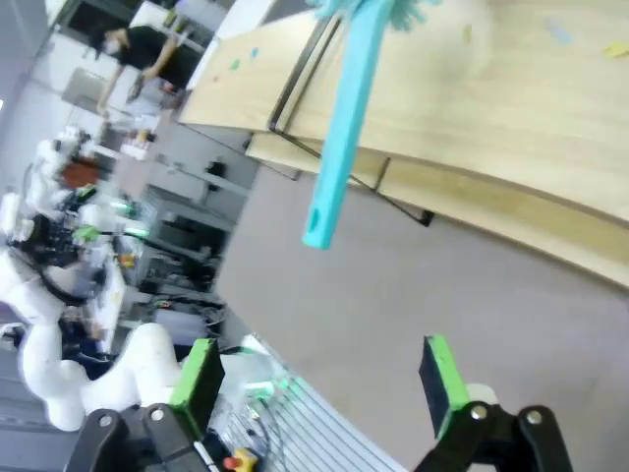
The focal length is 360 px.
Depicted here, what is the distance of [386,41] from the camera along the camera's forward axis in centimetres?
31.0

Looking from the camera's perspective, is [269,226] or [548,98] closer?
[548,98]

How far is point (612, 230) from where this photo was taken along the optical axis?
272 mm

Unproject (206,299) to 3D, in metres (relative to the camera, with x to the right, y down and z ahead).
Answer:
(-0.781, 0.412, 2.481)

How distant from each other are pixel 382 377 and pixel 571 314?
0.343 m

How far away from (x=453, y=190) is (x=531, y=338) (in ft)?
0.828

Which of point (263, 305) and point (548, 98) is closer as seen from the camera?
point (548, 98)

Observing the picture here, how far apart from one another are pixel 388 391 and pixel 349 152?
0.517 m

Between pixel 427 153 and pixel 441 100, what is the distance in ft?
0.157

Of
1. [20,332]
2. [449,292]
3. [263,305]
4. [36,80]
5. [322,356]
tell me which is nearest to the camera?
[449,292]

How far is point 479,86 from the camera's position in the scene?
0.757 ft

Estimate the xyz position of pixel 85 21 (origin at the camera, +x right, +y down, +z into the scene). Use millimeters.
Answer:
(-3743, -3608, 4110)

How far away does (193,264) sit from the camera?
2.431 meters

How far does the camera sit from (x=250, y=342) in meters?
1.124

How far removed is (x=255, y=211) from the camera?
1.008 meters

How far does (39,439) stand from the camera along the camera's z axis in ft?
8.098

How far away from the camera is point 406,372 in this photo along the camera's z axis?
575mm

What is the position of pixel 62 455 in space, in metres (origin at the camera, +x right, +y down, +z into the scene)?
(-2.597, 2.194, 2.508)

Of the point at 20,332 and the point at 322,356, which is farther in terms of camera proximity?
the point at 20,332

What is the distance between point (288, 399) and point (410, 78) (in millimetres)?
895

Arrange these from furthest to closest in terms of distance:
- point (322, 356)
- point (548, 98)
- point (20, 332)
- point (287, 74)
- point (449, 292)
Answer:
point (20, 332), point (322, 356), point (449, 292), point (287, 74), point (548, 98)

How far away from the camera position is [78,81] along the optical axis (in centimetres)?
444.2

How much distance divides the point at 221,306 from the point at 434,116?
254.3 centimetres
